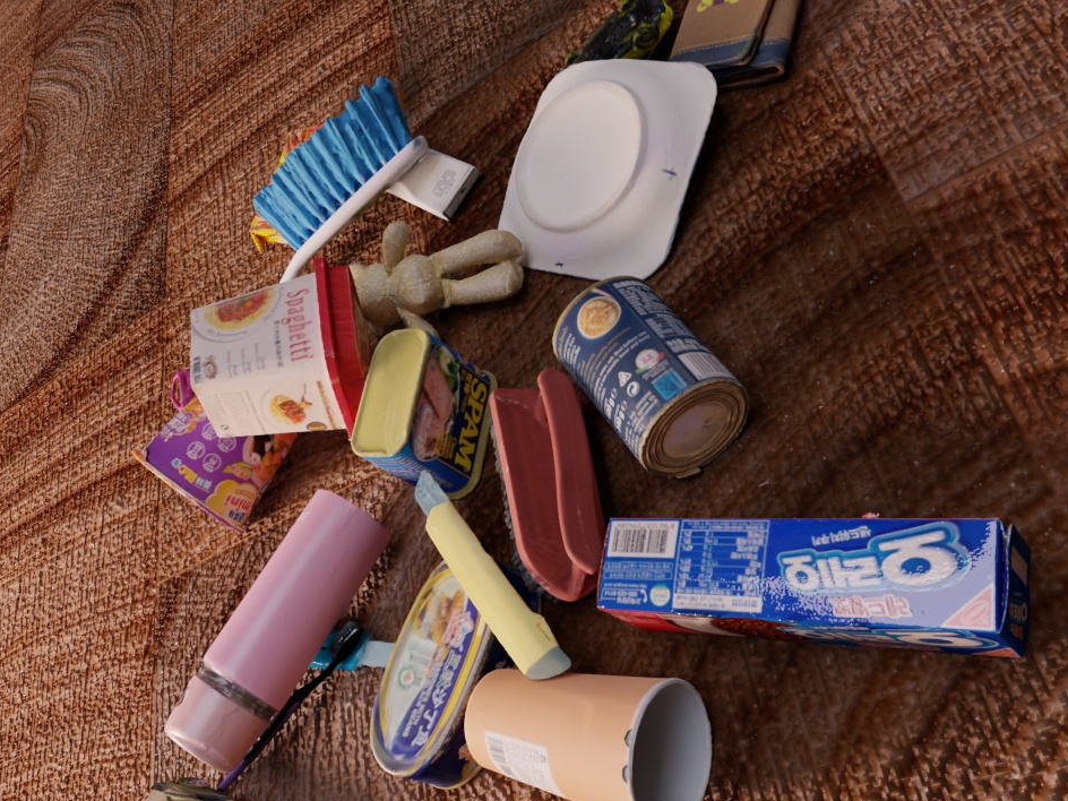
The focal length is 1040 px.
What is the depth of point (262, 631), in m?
0.706
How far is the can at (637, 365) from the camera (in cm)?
63.7
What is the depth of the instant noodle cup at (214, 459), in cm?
85.7
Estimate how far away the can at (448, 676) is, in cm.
65.8
